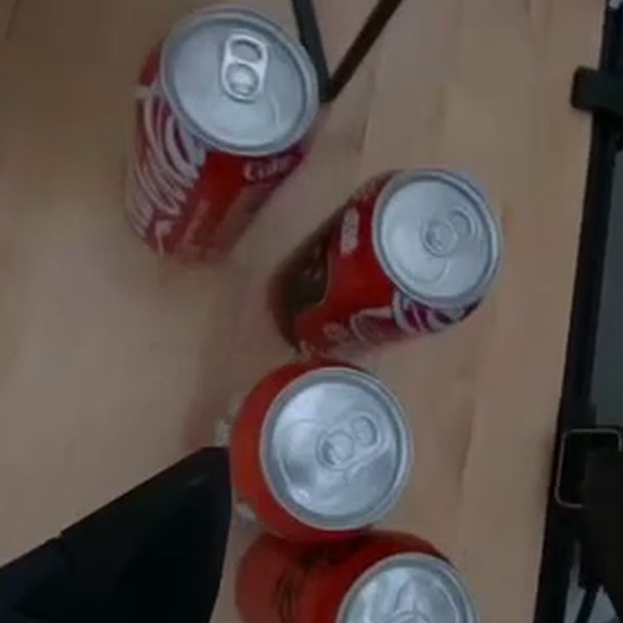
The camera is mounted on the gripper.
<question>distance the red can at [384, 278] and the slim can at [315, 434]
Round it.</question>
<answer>6 cm</answer>
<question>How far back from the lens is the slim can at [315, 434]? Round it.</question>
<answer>24 cm</answer>
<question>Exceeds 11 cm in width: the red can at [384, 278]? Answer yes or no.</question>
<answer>no</answer>
